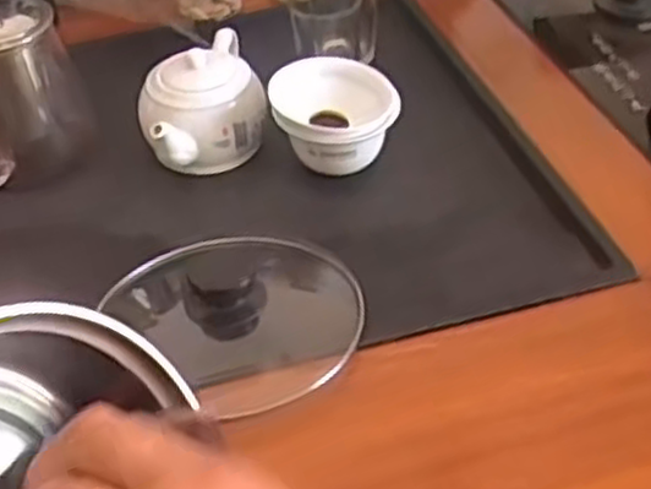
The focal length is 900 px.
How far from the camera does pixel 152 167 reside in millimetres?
591

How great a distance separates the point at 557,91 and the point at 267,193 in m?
0.21

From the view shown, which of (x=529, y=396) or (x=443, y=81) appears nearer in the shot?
(x=529, y=396)

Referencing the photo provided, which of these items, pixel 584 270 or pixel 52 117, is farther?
pixel 52 117

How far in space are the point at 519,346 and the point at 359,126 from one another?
0.569 ft

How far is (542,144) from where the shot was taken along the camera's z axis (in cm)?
58.5

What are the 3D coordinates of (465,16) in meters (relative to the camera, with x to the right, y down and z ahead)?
(0.113, -0.183, 0.715)

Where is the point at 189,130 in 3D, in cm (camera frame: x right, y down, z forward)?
(-8.7, -7.2, 56.4)

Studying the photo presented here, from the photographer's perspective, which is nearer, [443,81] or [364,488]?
[364,488]

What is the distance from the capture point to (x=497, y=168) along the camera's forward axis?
0.57 meters

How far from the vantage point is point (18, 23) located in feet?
1.84

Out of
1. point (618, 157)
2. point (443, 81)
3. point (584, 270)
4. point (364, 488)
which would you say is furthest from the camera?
point (443, 81)

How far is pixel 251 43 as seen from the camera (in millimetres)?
642

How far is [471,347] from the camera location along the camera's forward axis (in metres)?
0.47

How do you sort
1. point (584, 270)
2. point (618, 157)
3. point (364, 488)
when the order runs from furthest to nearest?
point (618, 157) → point (584, 270) → point (364, 488)

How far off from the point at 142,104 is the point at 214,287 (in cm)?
17.5

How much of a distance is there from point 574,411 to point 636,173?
0.581 feet

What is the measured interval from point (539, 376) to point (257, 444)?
0.14m

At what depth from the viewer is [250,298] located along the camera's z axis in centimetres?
47.5

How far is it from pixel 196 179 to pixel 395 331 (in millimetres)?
186

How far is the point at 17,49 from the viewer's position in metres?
0.56

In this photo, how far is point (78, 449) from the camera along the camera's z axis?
29.1cm

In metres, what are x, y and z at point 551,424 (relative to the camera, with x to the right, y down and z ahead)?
(0.107, 0.085, 0.433)
